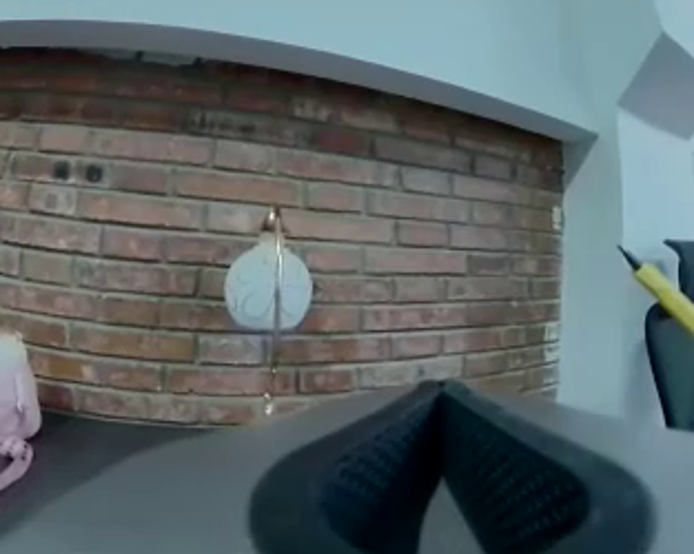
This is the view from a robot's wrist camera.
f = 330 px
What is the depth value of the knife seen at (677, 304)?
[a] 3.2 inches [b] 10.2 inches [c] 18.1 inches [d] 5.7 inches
d

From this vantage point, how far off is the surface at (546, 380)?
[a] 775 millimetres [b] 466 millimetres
a

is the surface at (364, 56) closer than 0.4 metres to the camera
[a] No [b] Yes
a

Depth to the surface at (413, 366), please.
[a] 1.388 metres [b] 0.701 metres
b

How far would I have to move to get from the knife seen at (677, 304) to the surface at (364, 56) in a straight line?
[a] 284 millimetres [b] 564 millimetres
b

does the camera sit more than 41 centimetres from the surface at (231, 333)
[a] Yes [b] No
a

